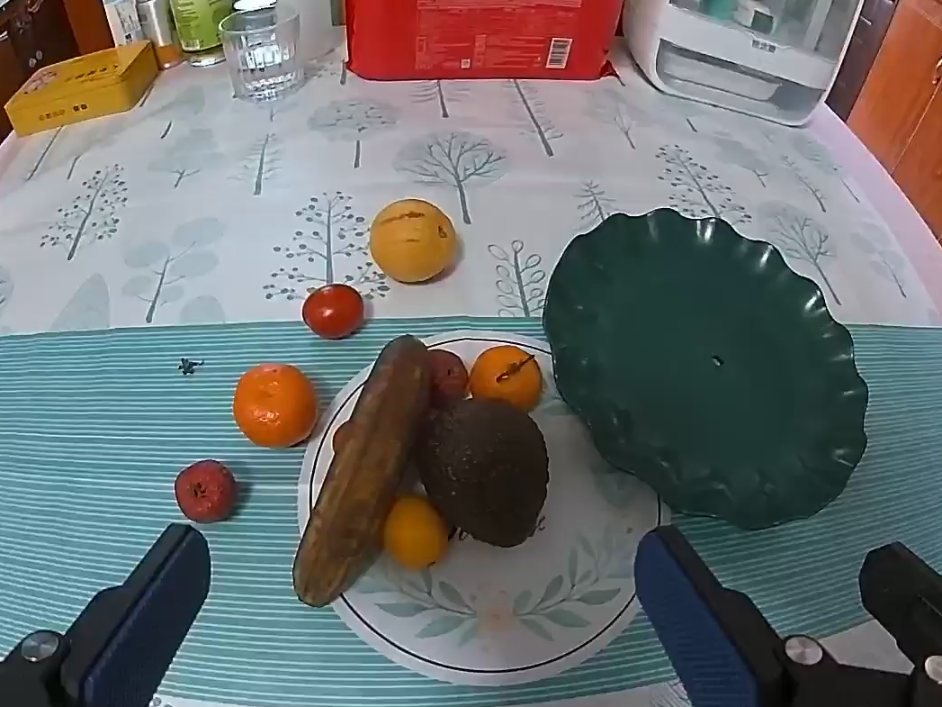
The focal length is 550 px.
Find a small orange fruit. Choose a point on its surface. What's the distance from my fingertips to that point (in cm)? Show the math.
Where the fingertips would meet: pixel (415, 523), depth ≈ 13.1 cm
Small orange fruit: pixel (276, 409), depth ≈ 27.7 cm
Ahead = object depth − fingertip depth = 27.7 − 13.1 = 14.6 cm
Right of the fingertips ≈ -7.1 cm
Down from the fingertips ≈ -2.0 cm
Straight-line distance = √(ahead² + right² + down²) = √(14.6² + (-7.1)² + (-2.0)²) = 16.4 cm
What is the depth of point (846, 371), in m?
0.302
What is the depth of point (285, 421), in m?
0.278
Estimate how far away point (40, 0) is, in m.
1.250
